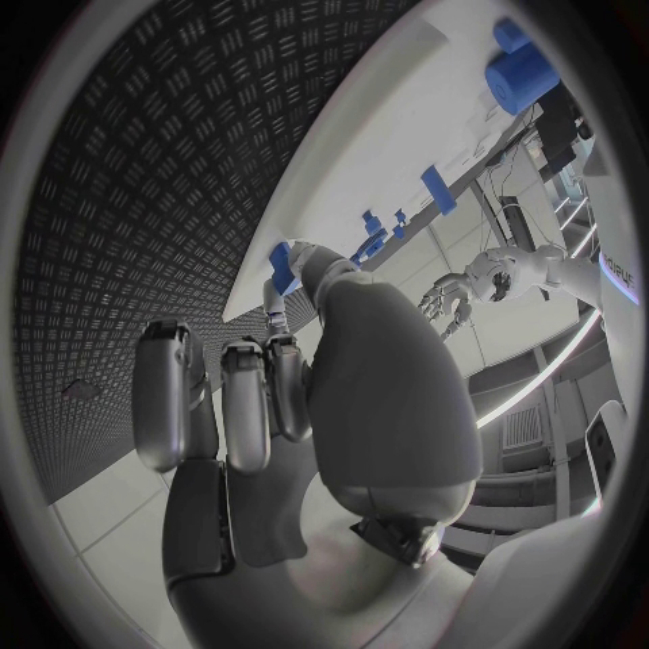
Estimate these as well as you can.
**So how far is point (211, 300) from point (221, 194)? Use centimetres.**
approx. 8.1 centimetres

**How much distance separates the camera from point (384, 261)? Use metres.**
approx. 1.559 metres

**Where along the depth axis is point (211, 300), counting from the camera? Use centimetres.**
approx. 12.6 centimetres

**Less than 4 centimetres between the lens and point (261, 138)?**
no

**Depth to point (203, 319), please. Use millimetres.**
approx. 140 millimetres

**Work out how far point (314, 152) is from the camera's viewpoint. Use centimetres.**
approx. 6.6 centimetres

